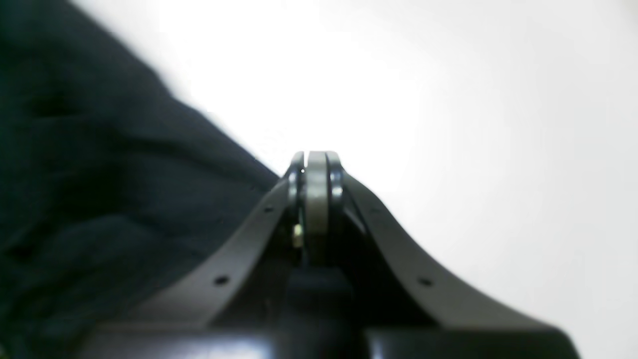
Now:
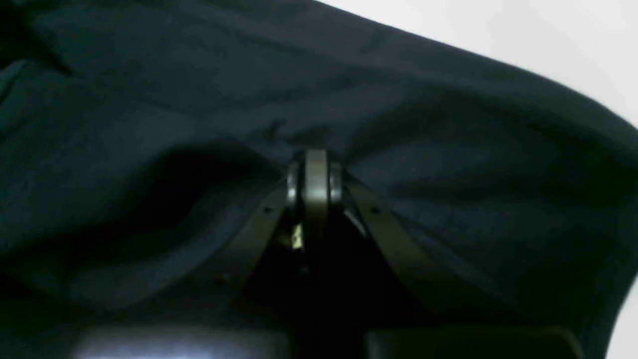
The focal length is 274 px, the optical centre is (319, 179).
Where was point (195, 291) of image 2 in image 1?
on the gripper
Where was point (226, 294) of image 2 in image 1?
on the gripper
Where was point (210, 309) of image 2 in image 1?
on the gripper
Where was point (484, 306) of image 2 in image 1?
on the gripper
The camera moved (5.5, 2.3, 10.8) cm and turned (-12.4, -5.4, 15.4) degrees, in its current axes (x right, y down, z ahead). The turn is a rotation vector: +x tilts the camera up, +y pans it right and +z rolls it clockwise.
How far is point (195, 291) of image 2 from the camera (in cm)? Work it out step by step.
Same point in image 1: it moves with the camera, so can't triangulate
Depth ≈ 5.3 cm
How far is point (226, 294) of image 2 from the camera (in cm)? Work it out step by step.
Same point in image 1: it moves with the camera, so can't triangulate
Depth ≈ 5.2 cm
